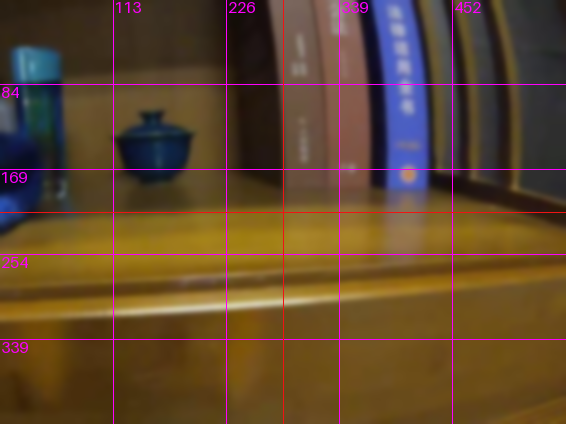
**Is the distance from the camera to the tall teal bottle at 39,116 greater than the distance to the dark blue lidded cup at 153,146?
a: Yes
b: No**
b

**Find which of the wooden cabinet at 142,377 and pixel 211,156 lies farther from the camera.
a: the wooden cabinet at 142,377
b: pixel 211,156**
b

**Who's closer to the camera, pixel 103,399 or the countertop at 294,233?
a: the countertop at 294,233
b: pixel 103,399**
b

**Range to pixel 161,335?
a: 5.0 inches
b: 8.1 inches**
a

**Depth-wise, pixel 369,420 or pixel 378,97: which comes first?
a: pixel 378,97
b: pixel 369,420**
b

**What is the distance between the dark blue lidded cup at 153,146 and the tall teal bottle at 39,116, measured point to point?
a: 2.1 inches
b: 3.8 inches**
b

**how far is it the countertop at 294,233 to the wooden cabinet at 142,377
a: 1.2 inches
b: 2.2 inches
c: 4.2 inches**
c

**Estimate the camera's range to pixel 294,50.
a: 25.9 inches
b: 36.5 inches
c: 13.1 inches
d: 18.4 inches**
c

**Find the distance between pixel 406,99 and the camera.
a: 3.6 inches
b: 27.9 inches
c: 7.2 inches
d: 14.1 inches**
d

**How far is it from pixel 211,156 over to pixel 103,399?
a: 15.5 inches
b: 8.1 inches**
a

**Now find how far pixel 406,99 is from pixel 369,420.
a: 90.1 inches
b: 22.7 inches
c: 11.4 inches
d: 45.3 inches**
c

